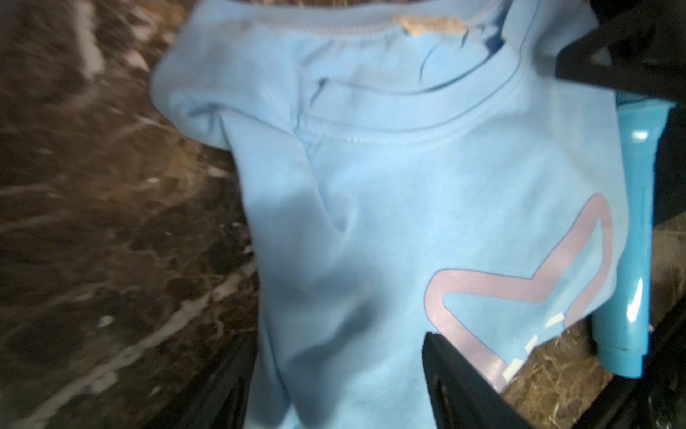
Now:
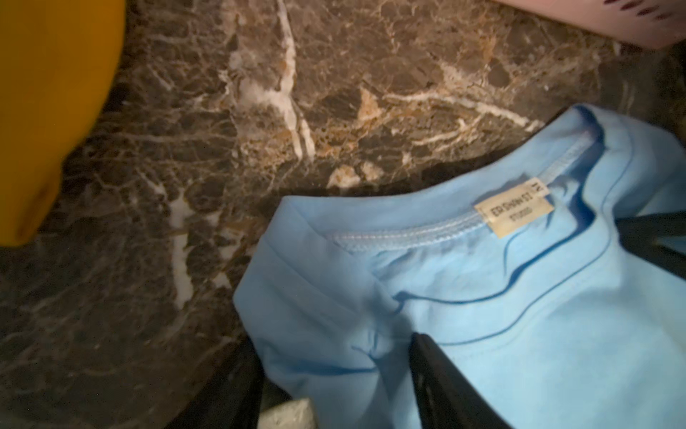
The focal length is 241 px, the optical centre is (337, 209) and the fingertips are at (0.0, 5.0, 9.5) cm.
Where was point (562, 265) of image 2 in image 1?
[478, 88]
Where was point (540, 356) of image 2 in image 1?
[457, 167]
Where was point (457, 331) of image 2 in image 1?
[377, 117]
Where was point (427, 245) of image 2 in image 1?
[347, 39]
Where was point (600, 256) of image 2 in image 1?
[509, 80]
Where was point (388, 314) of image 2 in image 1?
[310, 96]
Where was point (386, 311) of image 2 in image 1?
[308, 93]
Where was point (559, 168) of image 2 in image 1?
[480, 16]
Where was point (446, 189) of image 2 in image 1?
[367, 9]
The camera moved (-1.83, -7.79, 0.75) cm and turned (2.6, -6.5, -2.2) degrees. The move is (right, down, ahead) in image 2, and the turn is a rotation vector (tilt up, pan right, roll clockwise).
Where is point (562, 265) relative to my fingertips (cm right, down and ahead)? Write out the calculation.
Same point in image 1: (478, 88)
Lens distortion: small
Without the rotation = (478, 88) rotated by (-2.6, 6.5, 2.2) degrees = (519, 99)
Disparity in y = 99 - 265 = -166 px
Pixels from centre = 99 - 209 = -110 px
Depth = (focal length * move down - pixels from centre * move ahead) / disparity = (241 * (-7.79) - (-110) * 0.75) / (-166) = (-1877.39 - (-82.5)) / (-166) = -1794.89 / (-166) = 10.8 cm
Right of the camera: about 10.2 cm
Down from the camera: about 2.4 cm
Offset = (right, down, depth) - fingertips = (10.2, 2.4, 10.8) - (0.0, 5.0, 9.5) = (10.2, -2.6, 1.3) cm
If I closed now, would that point be between the fingertips? no
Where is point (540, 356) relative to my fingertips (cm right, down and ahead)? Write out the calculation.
Same point in image 1: (457, 167)
Lens distortion: small
Without the rotation = (457, 167) rotated by (-2.6, 6.5, 2.2) degrees = (494, 181)
Disparity in y = 181 - 356 = -175 px
Pixels from centre = 181 - 209 = -28 px
Depth = (focal length * move down - pixels from centre * move ahead) / disparity = (241 * (-7.79) - (-28) * 0.75) / (-175) = (-1877.39 - (-21)) / (-175) = -1856.39 / (-175) = 10.6 cm
Right of the camera: about 9.0 cm
Down from the camera: about 6.1 cm
Offset = (right, down, depth) - fingertips = (9.0, 6.1, 10.6) - (0.0, 5.0, 9.5) = (9.0, 1.1, 1.1) cm
If I closed now, would that point be between the fingertips? no
